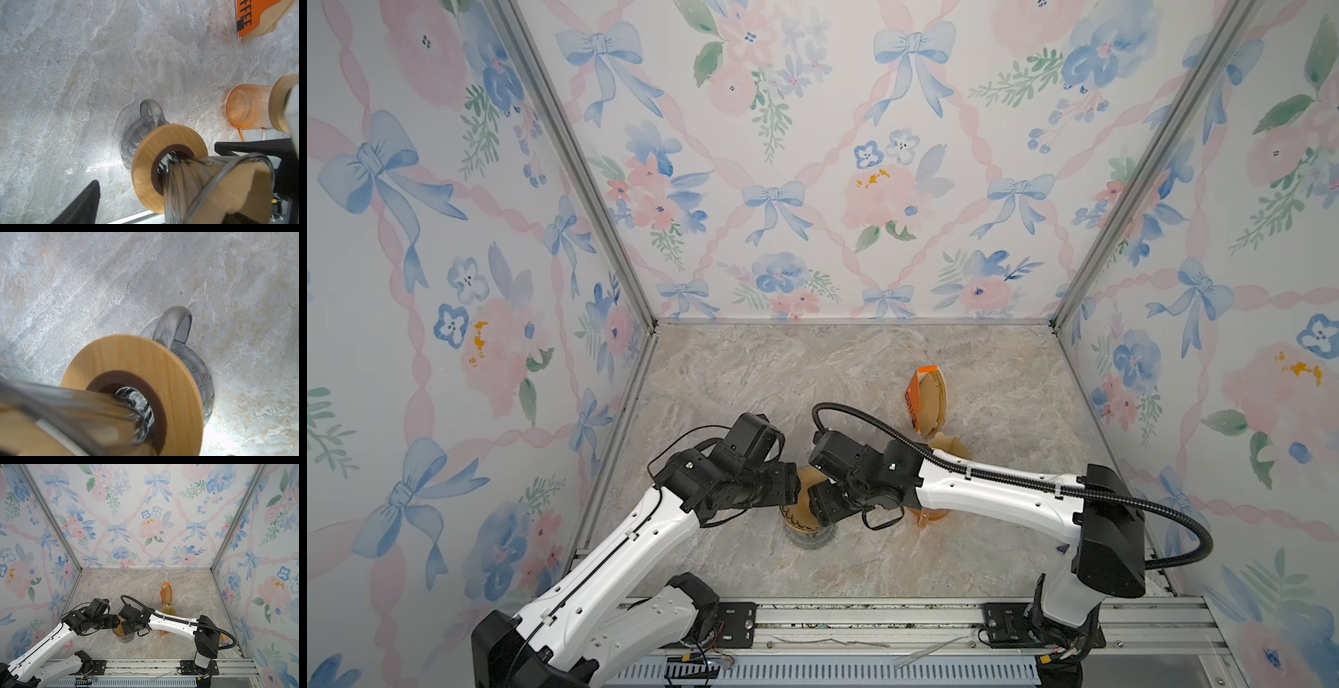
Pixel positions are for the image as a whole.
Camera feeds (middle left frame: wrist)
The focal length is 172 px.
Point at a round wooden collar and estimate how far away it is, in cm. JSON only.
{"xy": [147, 357], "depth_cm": 9.9}
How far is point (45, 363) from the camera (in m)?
0.258
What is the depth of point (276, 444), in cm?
18.4
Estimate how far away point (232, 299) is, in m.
0.184
